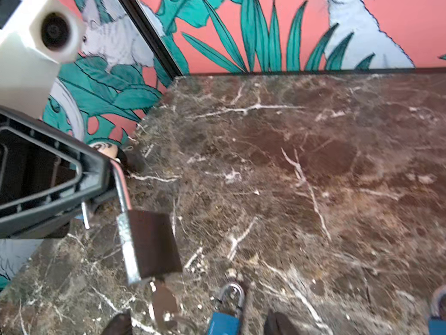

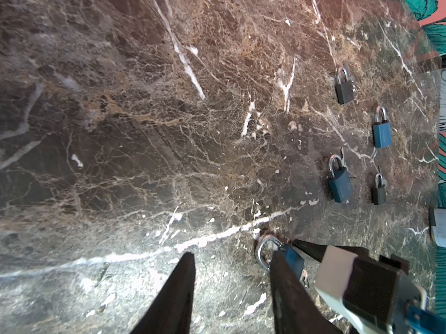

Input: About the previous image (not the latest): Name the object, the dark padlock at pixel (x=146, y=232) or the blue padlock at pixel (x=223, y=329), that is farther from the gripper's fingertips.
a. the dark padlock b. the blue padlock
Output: b
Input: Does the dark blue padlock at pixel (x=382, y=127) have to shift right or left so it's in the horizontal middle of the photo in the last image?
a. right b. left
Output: b
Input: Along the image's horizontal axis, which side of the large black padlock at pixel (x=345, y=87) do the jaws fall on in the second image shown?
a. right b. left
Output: b
